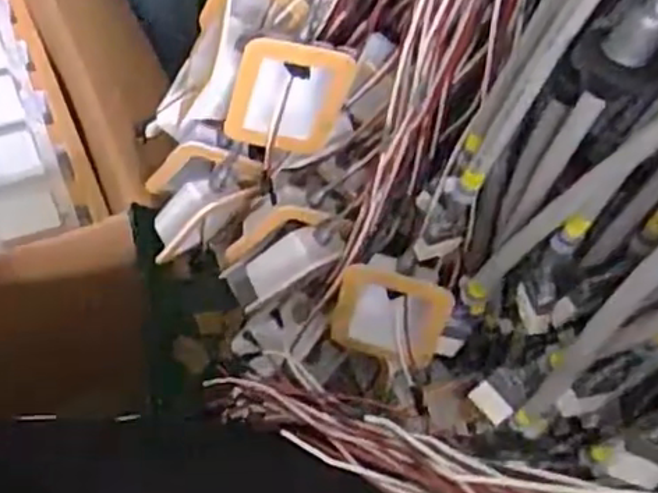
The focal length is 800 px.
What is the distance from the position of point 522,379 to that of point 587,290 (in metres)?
0.068

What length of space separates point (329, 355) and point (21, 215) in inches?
11.16

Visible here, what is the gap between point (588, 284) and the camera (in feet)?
1.384

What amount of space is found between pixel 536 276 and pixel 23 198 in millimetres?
434

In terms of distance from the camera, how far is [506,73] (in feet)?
1.223

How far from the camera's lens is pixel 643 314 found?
374 millimetres

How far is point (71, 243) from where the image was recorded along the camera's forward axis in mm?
558

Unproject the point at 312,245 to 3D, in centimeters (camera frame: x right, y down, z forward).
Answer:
(-1.1, -0.1, 52.5)

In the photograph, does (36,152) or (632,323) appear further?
(36,152)

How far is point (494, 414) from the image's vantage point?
473 millimetres

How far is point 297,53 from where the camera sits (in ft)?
1.482

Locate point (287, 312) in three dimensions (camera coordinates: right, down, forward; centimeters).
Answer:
(-2.9, 4.5, 55.3)

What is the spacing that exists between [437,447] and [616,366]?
0.364 ft

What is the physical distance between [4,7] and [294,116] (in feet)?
1.416

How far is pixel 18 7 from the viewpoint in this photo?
79.0cm

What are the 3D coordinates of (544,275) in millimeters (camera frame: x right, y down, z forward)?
(103, 14, 412)

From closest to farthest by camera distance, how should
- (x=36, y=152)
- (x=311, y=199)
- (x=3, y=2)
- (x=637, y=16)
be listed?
(x=637, y=16) → (x=311, y=199) → (x=36, y=152) → (x=3, y=2)

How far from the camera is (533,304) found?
42.9 cm

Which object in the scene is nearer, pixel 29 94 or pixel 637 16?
pixel 637 16

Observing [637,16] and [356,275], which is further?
[356,275]

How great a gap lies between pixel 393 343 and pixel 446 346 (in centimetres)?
3.3

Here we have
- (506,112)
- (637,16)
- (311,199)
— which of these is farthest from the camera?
(311,199)

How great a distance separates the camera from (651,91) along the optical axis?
327 millimetres
